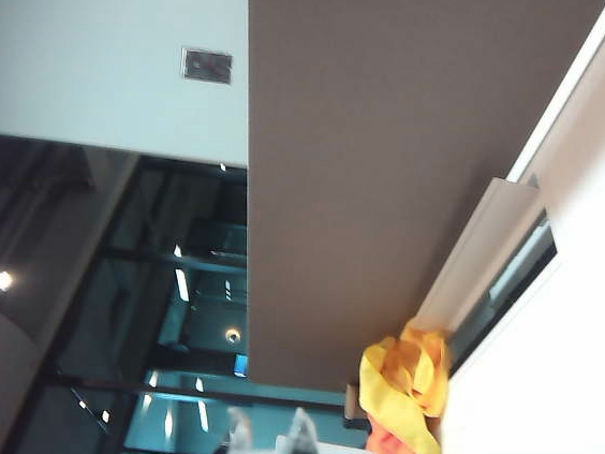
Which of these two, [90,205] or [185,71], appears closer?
[185,71]

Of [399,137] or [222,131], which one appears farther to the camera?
[222,131]

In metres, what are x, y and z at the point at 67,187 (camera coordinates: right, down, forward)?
(-1.766, -0.297, 3.745)

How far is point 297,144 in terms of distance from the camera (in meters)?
0.572

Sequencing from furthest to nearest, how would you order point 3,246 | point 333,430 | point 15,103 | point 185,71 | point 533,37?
point 3,246, point 333,430, point 15,103, point 185,71, point 533,37

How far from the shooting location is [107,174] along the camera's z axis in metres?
3.849

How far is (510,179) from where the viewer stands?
59.2cm

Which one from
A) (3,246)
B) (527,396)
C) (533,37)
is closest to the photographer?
(533,37)

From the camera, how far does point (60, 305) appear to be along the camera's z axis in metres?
3.316

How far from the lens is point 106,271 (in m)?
4.189

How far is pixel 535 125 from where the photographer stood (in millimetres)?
529

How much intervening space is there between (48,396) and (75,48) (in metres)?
2.452

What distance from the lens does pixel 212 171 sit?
15.045ft

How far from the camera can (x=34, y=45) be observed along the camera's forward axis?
1937mm

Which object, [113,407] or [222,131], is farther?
[113,407]

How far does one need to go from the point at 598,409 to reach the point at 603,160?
0.715ft

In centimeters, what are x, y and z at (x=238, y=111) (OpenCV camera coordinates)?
(-26.0, -47.3, 201.0)

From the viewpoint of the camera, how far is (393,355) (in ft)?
2.807

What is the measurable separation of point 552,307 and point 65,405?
3858mm

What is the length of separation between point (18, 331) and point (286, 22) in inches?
119.81

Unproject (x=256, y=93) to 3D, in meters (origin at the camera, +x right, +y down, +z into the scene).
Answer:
(-0.048, -0.141, 0.522)

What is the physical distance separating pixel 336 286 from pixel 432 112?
35.9 cm

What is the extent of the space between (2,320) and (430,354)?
271.4 cm
